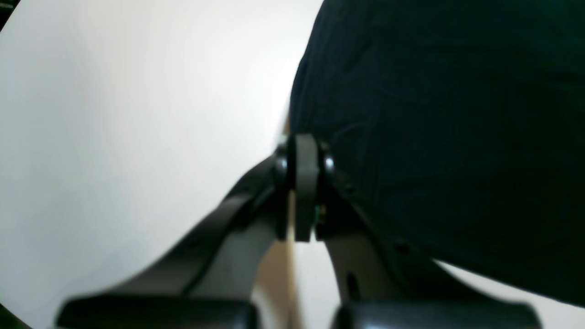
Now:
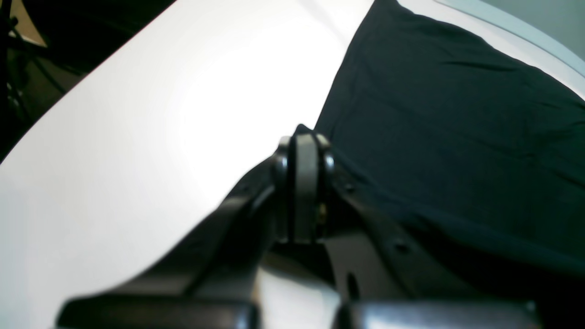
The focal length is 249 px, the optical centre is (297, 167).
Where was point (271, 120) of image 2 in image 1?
out of view
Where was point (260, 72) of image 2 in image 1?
out of view
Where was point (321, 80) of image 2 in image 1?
out of view
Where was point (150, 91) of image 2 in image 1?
out of view
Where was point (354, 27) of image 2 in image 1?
out of view
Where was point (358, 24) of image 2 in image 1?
out of view
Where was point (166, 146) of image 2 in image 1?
out of view
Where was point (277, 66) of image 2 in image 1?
out of view
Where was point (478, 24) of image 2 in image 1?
out of view
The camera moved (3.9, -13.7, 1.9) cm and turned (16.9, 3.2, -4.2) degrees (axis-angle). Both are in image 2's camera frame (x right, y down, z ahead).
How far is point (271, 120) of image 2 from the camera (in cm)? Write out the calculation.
In image 1: out of view, so can't triangulate
Depth by eye ≈ 27.3 cm
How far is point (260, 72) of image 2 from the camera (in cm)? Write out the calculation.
In image 1: out of view, so can't triangulate
Depth by eye ≈ 30.0 cm
